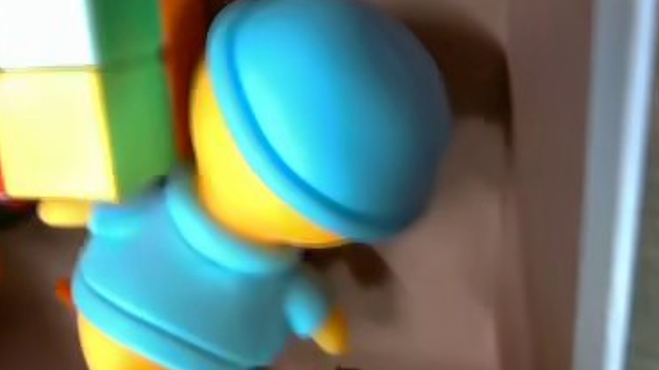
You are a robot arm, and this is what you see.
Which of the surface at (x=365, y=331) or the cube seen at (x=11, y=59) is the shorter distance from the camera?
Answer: That would be the cube seen at (x=11, y=59).
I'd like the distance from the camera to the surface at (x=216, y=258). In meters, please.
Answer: That's 0.108 meters.
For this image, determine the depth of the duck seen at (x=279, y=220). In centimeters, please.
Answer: Looks like 10.1 centimeters.
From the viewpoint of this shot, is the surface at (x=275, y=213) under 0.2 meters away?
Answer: Yes
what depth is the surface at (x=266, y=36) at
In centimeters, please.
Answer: Depth: 9.6 centimeters.
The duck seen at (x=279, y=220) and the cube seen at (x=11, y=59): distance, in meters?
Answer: Estimated: 0.053 meters.
